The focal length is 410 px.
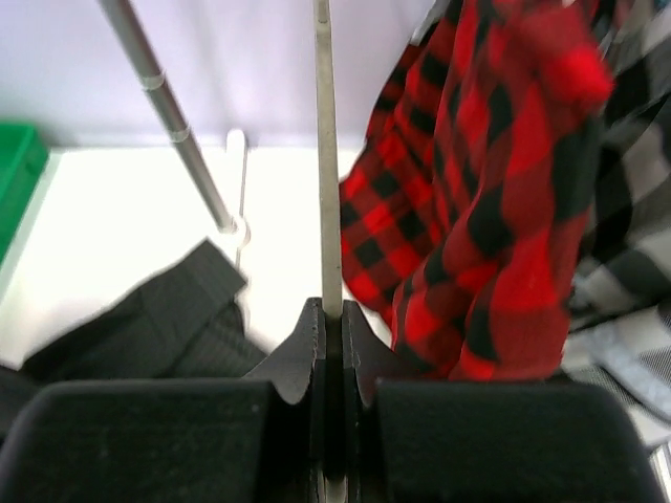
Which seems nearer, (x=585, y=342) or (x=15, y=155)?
(x=585, y=342)

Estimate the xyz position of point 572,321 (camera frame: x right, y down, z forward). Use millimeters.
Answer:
(181, 51, 316)

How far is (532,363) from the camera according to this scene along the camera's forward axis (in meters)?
0.22

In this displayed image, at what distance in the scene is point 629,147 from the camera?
268 millimetres

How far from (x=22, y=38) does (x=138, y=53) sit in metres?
0.36

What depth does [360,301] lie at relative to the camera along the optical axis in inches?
23.15

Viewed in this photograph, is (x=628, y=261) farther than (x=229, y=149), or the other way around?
(x=229, y=149)

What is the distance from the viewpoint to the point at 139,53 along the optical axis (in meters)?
0.31

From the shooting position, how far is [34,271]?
61.5cm

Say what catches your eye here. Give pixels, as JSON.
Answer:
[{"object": "thin grey hanger", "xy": [325, 157]}]

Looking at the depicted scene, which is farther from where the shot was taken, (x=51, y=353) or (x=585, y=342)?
(x=51, y=353)

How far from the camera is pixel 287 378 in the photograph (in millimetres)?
80

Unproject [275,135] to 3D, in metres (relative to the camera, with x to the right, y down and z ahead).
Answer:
(-0.111, -0.206, 0.703)

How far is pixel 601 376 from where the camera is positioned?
11.62 inches

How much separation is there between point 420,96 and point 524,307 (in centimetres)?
38.4

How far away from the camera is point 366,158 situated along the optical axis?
64.0 centimetres

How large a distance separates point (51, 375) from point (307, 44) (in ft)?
1.80

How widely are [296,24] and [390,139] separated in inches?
8.49
